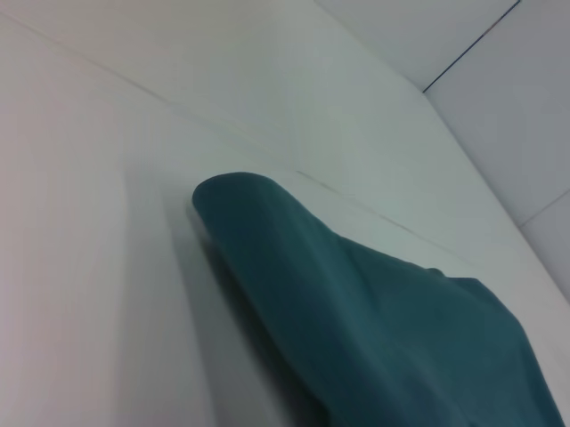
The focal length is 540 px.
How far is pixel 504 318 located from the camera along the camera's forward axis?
50.2 centimetres

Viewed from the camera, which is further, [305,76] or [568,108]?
[568,108]

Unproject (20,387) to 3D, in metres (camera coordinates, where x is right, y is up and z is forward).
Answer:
(-0.081, -0.053, 0.171)

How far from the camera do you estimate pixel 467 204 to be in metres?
0.811

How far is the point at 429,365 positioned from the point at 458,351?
0.058 meters

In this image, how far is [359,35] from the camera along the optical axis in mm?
1065

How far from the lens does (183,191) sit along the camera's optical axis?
0.308 meters

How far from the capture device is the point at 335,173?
505 millimetres

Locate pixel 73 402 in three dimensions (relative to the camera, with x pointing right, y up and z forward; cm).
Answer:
(-6.8, -6.1, 18.1)

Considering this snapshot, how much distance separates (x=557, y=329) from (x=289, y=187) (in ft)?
1.549

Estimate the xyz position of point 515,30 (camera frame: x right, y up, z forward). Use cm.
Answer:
(47.3, 37.5, 109.9)

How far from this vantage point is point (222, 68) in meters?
0.479

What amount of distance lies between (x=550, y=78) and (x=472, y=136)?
17.0 centimetres

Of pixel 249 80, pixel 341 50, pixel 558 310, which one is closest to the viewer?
pixel 249 80

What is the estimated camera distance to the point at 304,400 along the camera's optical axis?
10.25 inches

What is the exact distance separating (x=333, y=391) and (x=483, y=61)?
104.9 centimetres

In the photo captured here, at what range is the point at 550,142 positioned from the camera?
3.211 feet

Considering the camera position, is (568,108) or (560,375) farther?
(568,108)

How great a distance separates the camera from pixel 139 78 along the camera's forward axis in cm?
36.1

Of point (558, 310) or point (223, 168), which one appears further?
point (558, 310)

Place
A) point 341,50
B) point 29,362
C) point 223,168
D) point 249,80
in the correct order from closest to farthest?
point 29,362, point 223,168, point 249,80, point 341,50

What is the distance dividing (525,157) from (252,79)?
0.682 m

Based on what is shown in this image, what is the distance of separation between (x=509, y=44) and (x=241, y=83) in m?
0.818
